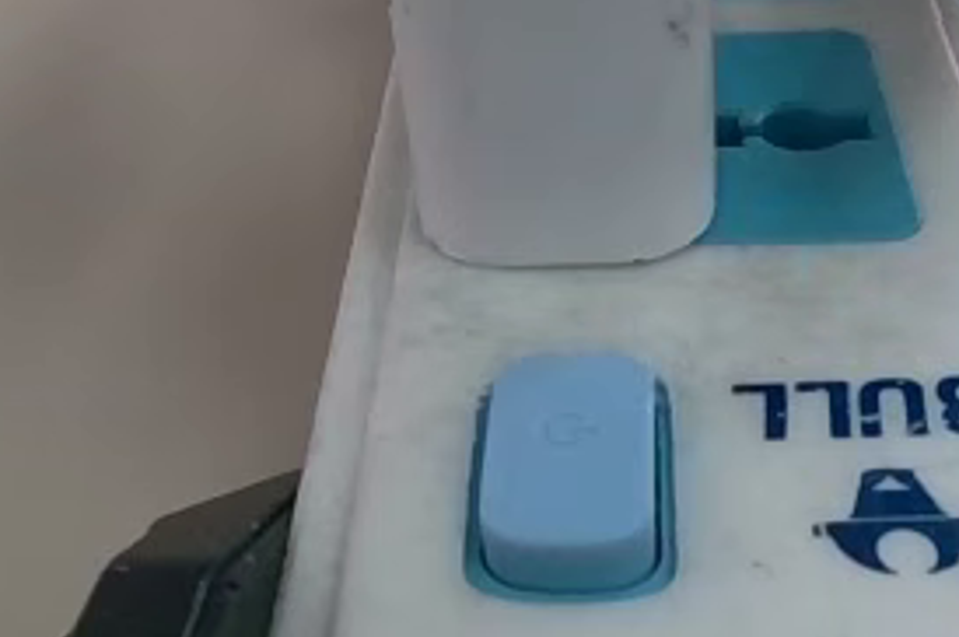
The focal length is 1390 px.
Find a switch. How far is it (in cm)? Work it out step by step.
Position in the image: (572, 474)
Opposite edges: (481, 474), (659, 474)
Apparent size = 659 - 481 = 178 px
True size ~ 1.1 cm
Distance from the camera = focal length * true size / apparent size = 1390 * 1.1 / 178 = 8.6 cm
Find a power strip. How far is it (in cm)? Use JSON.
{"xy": [859, 589], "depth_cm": 8.4}
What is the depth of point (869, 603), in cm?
8.3
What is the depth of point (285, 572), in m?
0.09
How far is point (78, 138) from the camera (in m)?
0.18
